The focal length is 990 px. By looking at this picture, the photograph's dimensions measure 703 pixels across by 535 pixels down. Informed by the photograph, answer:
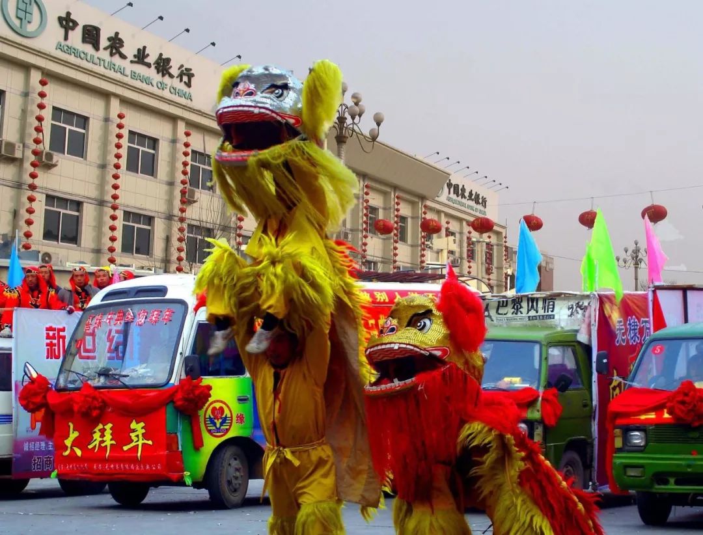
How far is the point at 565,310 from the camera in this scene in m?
10.5

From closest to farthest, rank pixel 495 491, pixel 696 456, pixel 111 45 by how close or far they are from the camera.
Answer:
pixel 495 491 < pixel 696 456 < pixel 111 45

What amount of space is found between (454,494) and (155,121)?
85.7ft

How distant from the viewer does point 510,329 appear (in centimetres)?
1030

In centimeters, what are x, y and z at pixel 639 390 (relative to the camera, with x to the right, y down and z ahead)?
(263, 113, 900)

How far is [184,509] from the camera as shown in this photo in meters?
10.2

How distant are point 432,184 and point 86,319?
3564 cm

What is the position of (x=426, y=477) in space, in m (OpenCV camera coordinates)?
(0.35, 0.97, 4.58)

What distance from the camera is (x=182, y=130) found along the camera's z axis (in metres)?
30.3

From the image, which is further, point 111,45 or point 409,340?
point 111,45

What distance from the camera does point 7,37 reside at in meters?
24.5

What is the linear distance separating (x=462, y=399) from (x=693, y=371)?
504 cm

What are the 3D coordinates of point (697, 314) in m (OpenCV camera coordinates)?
(3.83, 0.52, 10.92)

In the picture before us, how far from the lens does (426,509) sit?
4.58 meters

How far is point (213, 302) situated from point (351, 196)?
0.96 m

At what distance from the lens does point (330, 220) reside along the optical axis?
5172 millimetres

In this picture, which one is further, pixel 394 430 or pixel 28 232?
pixel 28 232

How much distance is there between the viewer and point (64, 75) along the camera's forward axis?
26.2 meters

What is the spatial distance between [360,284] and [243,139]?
1017 mm

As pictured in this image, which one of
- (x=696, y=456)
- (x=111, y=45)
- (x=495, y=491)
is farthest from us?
(x=111, y=45)

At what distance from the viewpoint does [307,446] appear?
485 centimetres

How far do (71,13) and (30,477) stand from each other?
59.4ft
